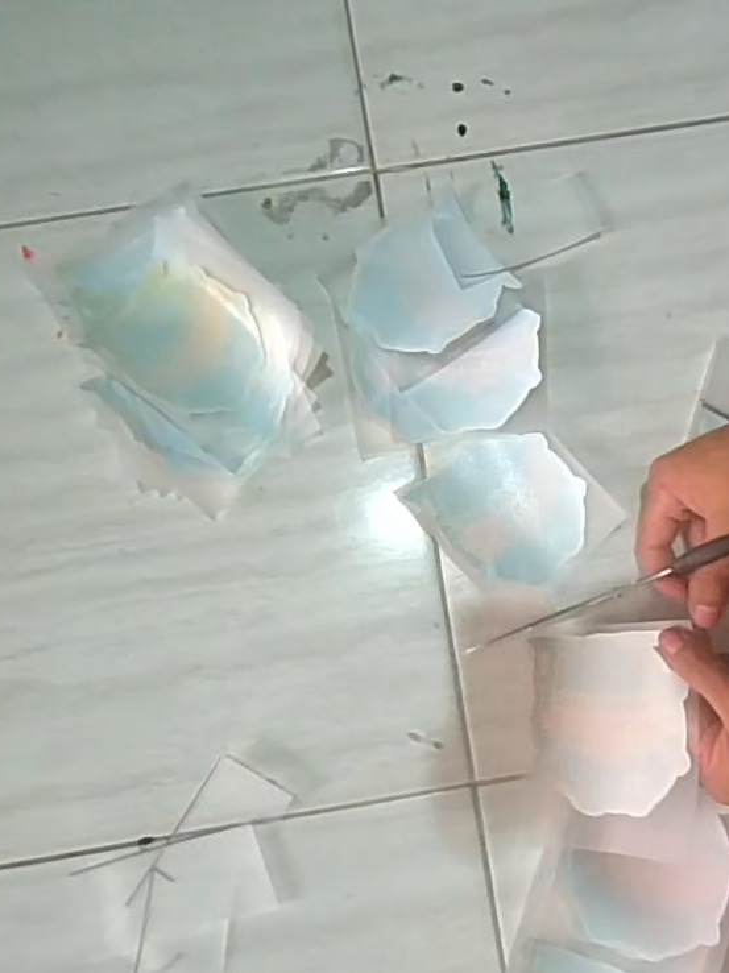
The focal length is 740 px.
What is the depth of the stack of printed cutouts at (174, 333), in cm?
45.8
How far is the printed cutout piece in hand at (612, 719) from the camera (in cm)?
41.1
